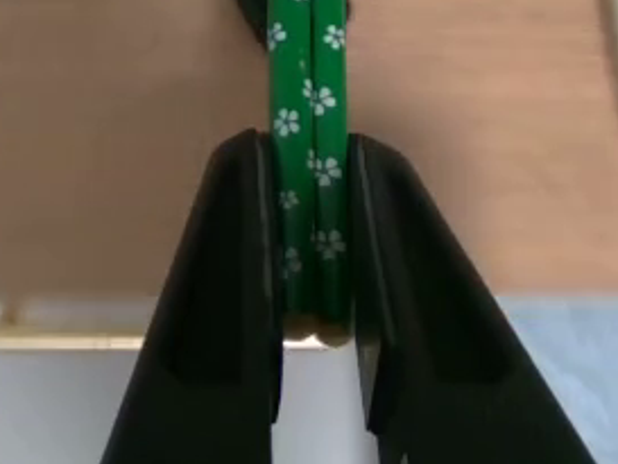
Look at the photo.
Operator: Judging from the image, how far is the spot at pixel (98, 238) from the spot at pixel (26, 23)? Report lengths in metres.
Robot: ~0.06 metres
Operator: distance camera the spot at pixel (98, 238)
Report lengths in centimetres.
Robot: ~18 centimetres
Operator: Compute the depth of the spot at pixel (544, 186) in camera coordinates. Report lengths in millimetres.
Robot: ~200 millimetres
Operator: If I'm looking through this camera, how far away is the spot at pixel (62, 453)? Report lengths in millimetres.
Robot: ~546 millimetres
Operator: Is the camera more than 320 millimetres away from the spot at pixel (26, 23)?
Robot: nope
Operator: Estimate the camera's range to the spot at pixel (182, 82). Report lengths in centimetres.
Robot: ~19 centimetres
